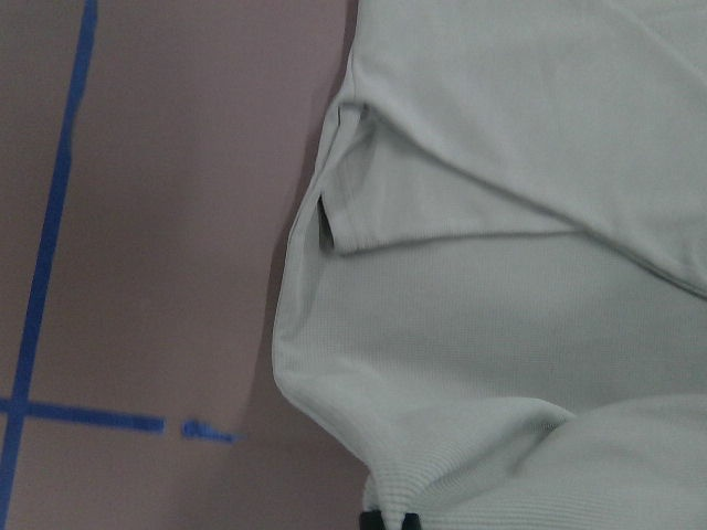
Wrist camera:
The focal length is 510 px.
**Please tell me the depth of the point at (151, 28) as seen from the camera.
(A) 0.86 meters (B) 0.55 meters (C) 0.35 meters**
C

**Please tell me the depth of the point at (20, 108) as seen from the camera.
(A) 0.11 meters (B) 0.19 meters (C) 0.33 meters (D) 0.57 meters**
C

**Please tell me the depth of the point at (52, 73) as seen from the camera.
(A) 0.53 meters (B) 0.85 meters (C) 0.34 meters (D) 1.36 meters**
C

